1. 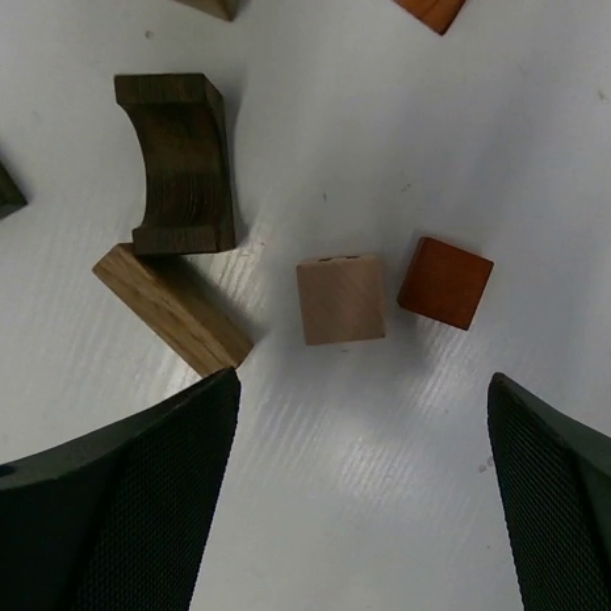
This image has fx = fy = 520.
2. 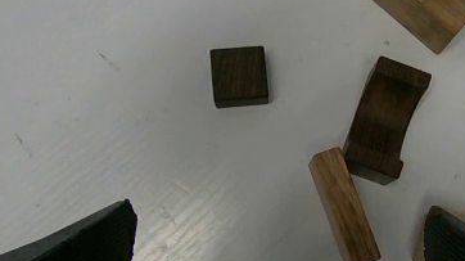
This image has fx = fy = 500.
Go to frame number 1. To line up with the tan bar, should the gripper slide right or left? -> Left
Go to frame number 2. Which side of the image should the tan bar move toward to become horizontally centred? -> Left
